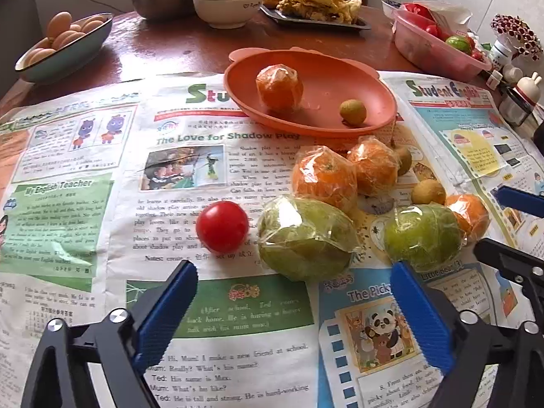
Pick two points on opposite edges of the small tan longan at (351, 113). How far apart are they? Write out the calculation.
Real size ~ 2.4 cm
Edges: (339, 114), (367, 112)
Size in pixels = sqrt((367 - 339)**2 + (114 - 112)**2) = 28 px
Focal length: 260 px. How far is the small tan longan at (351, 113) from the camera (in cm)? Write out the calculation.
Distance = focal length * real size / size in pixels = 260 * 2.4 / 28 = 22.3 cm
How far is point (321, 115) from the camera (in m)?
0.22
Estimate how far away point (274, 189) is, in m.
0.17
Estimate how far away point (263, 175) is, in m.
0.18
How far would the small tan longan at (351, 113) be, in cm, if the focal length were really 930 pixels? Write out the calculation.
Distance = focal length * real size / size in pixels = 930 * 2.4 / 28 = 79.7 cm
